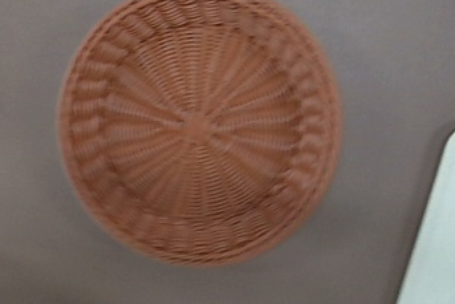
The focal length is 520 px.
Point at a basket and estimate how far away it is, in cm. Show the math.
Position in the image: (199, 122)
Edges: (57, 122), (341, 122)
Apparent span = 341 − 57 = 284 px
Real span ≈ 29.1 cm
Depth = focal length × real span / apparent span = 520 × 29.1 / 284 = 53.3 cm
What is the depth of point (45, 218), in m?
0.634
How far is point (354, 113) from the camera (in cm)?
55.5
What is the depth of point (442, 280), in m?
0.581
